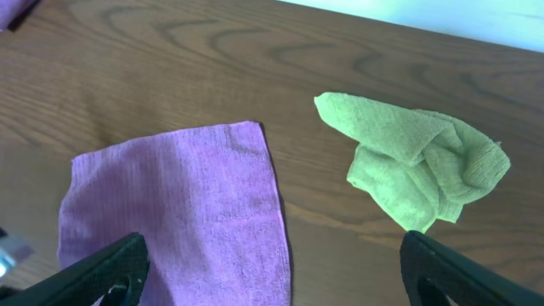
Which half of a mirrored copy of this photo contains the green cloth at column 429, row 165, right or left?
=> left
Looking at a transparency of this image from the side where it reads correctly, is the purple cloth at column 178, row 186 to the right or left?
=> left
